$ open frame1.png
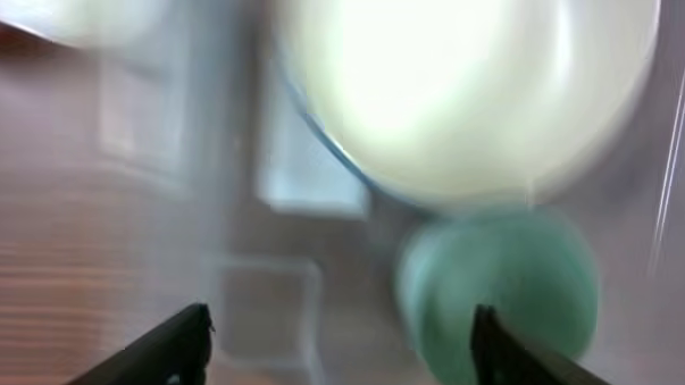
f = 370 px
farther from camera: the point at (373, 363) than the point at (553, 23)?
yes
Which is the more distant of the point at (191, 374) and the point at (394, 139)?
the point at (394, 139)
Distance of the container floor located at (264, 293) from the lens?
~26.2 centimeters
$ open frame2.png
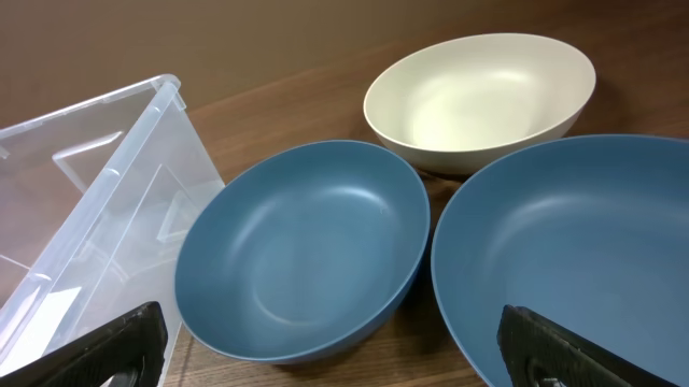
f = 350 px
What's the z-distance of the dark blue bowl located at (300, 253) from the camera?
~30.5 centimeters
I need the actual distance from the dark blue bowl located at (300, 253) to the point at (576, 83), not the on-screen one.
~28.6 centimeters
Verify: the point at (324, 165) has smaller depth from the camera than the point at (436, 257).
no
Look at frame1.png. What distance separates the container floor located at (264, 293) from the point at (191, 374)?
~17.9 centimeters
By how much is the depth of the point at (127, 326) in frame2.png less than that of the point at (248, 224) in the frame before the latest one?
17.9 centimeters
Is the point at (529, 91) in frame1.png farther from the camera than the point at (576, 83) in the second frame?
no
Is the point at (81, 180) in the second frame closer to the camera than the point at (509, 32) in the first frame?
no
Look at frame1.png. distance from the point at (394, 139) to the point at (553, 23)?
~12.3 centimeters
